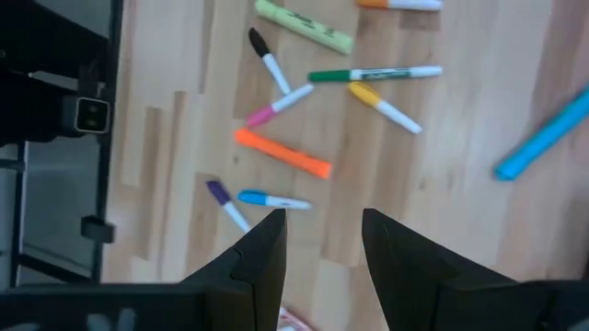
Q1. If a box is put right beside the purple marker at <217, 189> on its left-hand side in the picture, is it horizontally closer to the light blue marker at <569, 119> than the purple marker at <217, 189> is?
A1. no

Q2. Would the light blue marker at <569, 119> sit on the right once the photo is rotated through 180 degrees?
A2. no

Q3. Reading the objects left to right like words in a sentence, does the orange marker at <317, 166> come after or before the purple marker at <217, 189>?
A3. after

